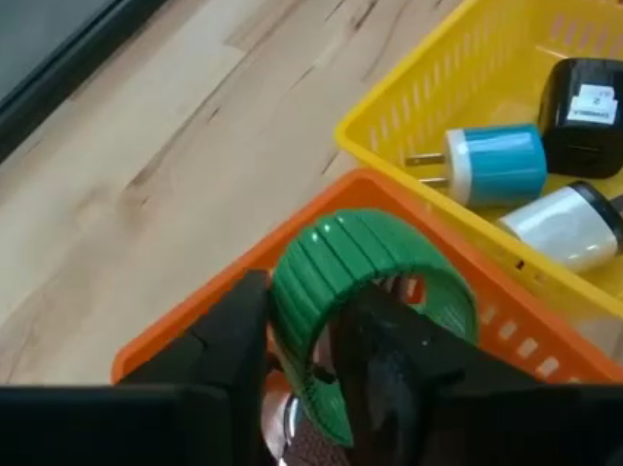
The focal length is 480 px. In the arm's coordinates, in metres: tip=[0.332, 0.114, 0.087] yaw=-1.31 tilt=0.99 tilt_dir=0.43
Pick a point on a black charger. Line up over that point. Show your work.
Black charger: pixel (591, 101)
Spot straight below the gripper: (301, 290)
Error right in the image ≈ 0.110 m
Error up in the image ≈ 0.094 m
Image right, in the arm's axes = (cos(yaw), sin(yaw)) = (cos(-1.31), sin(-1.31)) = (0.258, -0.966)
Image up, in the arm's axes = (-sin(yaw), cos(yaw)) = (0.966, 0.258)
Move = error right * image right + error up * image up = 0.110 * (0.258, -0.966) + 0.094 * (0.966, 0.258) = (0.119, -0.082) m
Target = tip + move = (0.332, 0.114) + (0.119, -0.082) = (0.451, 0.032) m
Distance to move = sqrt(0.119^2 + (-0.082)^2) = 0.145 m
Lined up before moving (within 0.02 m)? 0.145 >= 0.02, so no
